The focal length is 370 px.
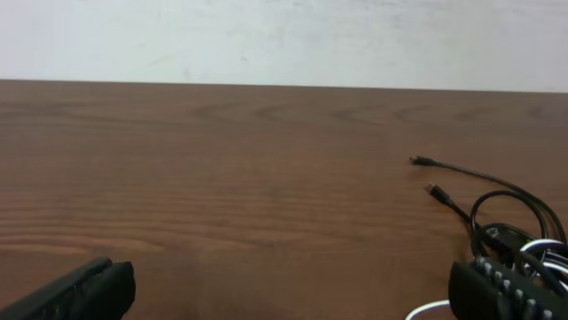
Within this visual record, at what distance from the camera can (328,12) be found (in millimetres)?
564

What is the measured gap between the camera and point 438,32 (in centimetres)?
59.8

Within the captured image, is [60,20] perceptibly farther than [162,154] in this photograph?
Yes

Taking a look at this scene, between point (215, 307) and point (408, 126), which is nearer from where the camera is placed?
point (215, 307)

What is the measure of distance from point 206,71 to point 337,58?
21.4cm

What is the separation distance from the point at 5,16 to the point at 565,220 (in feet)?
2.46

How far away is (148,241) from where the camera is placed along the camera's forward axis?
32.4 centimetres

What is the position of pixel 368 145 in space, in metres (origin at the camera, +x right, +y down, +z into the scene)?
(0.109, -0.019, 0.477)

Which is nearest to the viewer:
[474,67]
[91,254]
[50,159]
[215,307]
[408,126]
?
[215,307]

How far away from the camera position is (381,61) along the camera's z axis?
24.27 inches

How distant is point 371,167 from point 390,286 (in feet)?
0.55

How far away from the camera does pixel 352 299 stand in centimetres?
28.7

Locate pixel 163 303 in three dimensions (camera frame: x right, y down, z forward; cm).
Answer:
(-8.7, 10.4, 27.6)

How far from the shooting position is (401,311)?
0.28 metres

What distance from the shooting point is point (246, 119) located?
1.691 feet

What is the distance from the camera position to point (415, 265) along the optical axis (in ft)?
1.04

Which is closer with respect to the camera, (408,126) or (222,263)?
(222,263)

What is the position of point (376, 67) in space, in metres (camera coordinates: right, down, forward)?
(0.157, -0.156, 0.621)

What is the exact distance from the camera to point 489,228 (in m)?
0.34

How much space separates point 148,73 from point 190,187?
28.6cm

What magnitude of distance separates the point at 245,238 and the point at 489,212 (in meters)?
0.25

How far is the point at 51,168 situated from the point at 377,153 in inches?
14.48

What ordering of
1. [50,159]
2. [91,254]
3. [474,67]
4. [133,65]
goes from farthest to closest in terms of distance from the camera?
[474,67]
[133,65]
[50,159]
[91,254]
